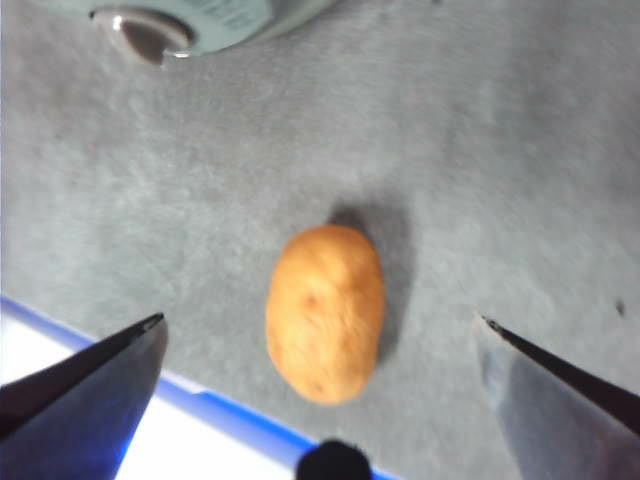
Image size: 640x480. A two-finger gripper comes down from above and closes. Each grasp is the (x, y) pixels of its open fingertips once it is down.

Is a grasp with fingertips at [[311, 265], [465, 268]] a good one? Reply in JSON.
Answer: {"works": false, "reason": "finger_hits_object"}

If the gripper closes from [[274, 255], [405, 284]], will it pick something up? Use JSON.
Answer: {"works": true}

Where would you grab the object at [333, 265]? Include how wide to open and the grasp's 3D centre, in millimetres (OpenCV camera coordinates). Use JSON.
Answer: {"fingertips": [[264, 293], [408, 330]], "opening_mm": 87, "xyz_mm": [2, 39, 246]}

